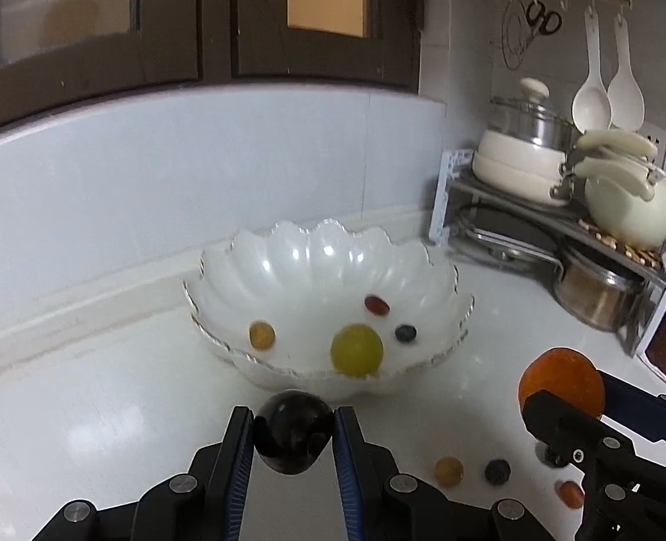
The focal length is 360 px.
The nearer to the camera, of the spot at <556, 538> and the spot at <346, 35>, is the spot at <556, 538>.
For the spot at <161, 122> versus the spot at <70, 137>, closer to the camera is the spot at <70, 137>.
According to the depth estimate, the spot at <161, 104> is 322 millimetres from the camera.
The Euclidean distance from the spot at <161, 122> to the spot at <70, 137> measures 99 millimetres.
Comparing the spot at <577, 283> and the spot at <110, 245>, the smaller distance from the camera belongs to the spot at <110, 245>.
